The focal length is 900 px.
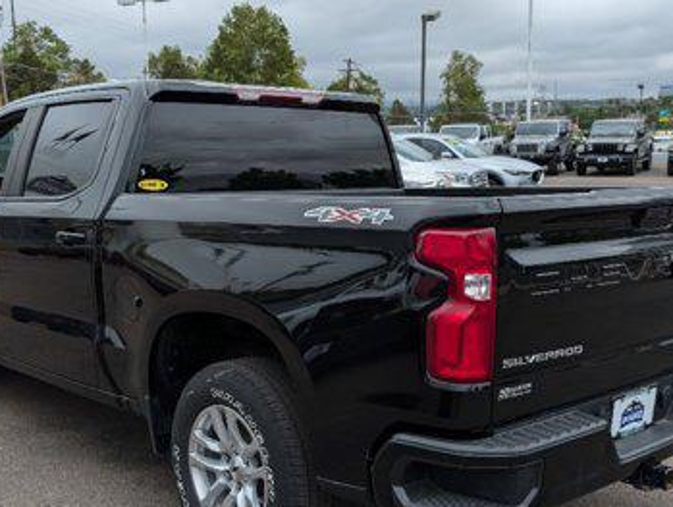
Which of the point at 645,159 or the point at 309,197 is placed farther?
the point at 645,159

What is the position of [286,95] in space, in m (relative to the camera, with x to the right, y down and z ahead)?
(-0.24, -0.76, 4.42)

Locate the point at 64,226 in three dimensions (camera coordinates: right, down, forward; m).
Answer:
(-1.24, -0.12, 4.11)

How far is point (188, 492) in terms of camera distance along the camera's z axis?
3.56 meters

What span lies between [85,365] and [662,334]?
251cm

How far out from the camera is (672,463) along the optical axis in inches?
182

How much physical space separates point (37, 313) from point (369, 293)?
2.25 meters

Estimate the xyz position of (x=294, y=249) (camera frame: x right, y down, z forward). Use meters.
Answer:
(-0.14, -0.01, 3.07)

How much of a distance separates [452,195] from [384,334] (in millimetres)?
664

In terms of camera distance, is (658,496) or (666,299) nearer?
(666,299)

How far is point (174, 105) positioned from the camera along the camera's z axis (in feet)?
13.2

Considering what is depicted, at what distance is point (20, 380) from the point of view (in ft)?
20.0

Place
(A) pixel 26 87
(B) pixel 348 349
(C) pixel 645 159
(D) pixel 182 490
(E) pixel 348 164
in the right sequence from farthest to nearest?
(A) pixel 26 87 > (C) pixel 645 159 > (E) pixel 348 164 > (D) pixel 182 490 > (B) pixel 348 349

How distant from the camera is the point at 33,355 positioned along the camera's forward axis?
14.9 ft

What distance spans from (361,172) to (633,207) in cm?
186

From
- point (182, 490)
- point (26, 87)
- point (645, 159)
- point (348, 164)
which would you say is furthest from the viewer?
point (26, 87)

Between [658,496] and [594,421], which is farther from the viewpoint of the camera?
[658,496]

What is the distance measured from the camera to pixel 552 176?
30551mm

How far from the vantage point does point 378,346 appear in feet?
9.15

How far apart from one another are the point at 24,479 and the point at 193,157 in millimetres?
1810

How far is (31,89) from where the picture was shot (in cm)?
6021

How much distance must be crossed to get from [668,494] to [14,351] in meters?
3.36

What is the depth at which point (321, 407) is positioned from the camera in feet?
9.73
